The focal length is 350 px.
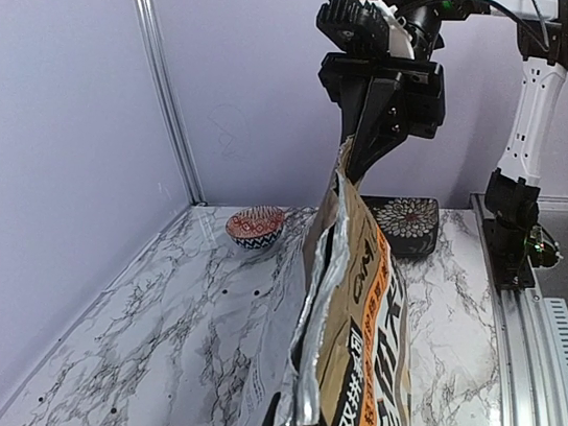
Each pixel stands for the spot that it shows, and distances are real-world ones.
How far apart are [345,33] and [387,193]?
616 mm

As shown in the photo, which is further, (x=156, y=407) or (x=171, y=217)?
(x=171, y=217)

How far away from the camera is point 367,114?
0.810 feet

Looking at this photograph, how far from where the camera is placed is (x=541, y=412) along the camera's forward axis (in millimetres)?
287

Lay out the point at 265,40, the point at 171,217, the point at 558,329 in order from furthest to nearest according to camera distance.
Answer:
the point at 171,217 → the point at 265,40 → the point at 558,329

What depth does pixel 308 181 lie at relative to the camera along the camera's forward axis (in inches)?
33.65

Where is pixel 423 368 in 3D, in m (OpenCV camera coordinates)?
(0.176, 0.196, 0.393)

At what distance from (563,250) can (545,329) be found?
0.213 meters

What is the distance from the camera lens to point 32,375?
471 mm

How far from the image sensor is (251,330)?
510 millimetres

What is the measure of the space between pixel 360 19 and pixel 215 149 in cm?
75.4

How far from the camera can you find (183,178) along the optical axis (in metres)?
0.951

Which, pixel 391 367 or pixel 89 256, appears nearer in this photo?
pixel 391 367

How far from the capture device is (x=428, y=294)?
0.502 meters

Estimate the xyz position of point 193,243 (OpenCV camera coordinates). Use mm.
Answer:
(-201, 68, 764)

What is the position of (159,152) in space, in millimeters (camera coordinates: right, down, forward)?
(-322, -156, 864)

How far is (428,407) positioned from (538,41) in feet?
1.690

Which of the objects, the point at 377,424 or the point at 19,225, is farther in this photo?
the point at 19,225

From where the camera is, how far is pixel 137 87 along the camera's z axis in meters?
0.775

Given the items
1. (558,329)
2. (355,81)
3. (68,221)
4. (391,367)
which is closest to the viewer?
(391,367)

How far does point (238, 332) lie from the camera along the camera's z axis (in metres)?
0.511

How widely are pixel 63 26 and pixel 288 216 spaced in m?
0.650

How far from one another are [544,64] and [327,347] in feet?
1.711
